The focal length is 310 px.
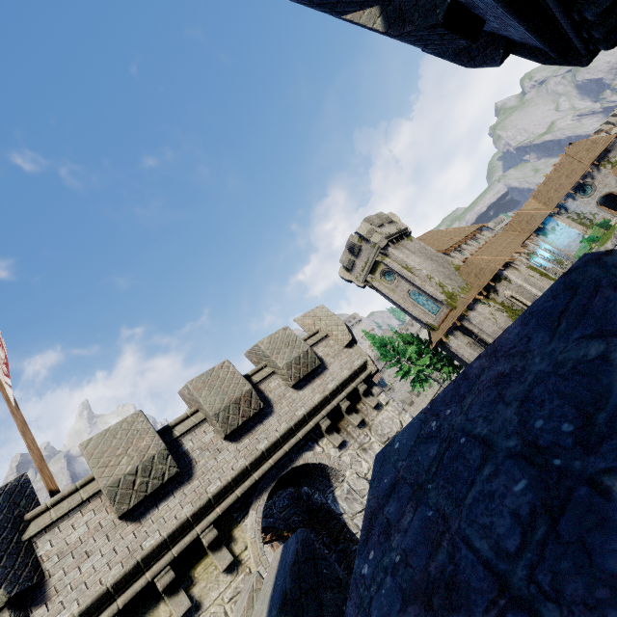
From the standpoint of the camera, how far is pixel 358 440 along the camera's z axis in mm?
9531

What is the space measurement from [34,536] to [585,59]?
13.0 meters

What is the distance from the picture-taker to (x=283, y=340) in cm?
1031

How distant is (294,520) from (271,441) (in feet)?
29.3

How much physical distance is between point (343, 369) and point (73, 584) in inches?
317

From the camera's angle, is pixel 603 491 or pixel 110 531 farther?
pixel 110 531

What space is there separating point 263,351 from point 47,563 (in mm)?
6365

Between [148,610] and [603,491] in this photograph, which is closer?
[603,491]

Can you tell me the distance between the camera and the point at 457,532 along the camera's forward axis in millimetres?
751

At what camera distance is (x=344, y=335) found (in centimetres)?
1148

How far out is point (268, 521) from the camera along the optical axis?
14.2 metres

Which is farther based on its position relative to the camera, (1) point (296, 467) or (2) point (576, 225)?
(2) point (576, 225)

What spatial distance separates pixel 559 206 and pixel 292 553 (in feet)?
168

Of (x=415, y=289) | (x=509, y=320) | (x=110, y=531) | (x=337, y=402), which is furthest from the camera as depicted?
(x=415, y=289)

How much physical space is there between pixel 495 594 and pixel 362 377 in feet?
34.3

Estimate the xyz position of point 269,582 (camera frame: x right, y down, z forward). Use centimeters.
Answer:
(-39, 271, 304)

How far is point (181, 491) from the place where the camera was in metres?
7.06

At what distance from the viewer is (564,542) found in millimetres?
498

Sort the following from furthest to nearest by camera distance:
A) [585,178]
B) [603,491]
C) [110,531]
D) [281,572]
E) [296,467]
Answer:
[585,178], [296,467], [110,531], [281,572], [603,491]

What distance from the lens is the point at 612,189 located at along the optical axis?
35.7 m

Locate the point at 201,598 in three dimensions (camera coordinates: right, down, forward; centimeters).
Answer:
(-218, 588, 627)

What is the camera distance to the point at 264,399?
9.18 metres

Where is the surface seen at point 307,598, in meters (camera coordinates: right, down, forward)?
(-0.01, 2.26, 2.41)
